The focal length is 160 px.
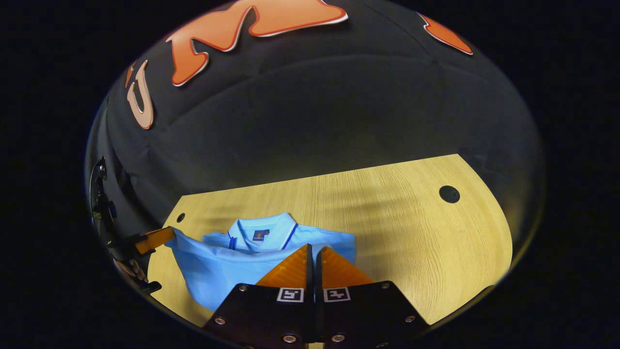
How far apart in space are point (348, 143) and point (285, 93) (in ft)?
0.545

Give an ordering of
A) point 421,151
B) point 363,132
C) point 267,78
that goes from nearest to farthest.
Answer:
point 267,78 < point 363,132 < point 421,151

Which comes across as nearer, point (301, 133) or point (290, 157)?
point (301, 133)

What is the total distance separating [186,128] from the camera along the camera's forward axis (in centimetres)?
26.2

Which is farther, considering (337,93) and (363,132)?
(363,132)

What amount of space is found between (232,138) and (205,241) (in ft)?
0.954

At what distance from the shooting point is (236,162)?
35.8cm

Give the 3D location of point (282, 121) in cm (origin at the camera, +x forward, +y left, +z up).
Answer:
(26.8, 5.3, 11.9)

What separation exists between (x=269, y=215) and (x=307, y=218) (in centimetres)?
9.2

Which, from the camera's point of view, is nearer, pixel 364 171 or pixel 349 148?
pixel 349 148

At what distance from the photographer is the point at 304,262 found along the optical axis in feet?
0.340

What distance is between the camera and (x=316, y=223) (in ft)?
0.943

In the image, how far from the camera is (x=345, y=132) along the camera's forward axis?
285mm

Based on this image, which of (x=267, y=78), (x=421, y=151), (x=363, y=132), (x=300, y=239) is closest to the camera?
(x=267, y=78)

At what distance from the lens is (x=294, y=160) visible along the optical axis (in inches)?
13.85

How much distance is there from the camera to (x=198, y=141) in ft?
0.979

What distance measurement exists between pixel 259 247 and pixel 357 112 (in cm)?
33.1

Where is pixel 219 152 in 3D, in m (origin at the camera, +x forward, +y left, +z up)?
(0.329, 0.224, 0.073)

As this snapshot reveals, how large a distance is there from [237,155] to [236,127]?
0.089 m

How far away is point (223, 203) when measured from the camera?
1.338 feet

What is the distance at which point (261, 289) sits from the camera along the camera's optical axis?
61mm

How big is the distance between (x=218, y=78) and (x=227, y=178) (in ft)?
1.045

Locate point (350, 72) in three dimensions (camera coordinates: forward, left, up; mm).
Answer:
(184, -63, 187)
